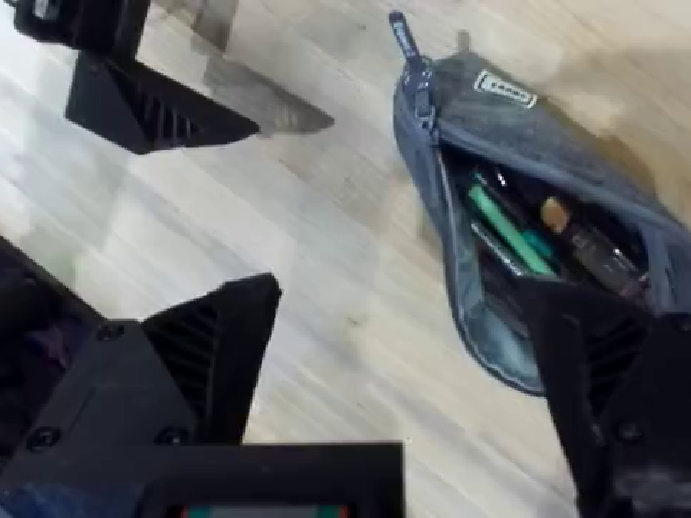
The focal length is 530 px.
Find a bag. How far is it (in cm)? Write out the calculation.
Location: (480, 135)
Endpoints: (447, 286), (574, 137)
Apparent size = √((574 - 447)² + (286 - 137)²) = 196 px
Physical size ≈ 11.0 cm
Distance from the camera = focal length · physical size / apparent size = 530 · 11.0 / 196 = 29.7 cm
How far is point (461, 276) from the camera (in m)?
0.310
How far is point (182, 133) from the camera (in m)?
0.304
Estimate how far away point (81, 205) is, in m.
0.488
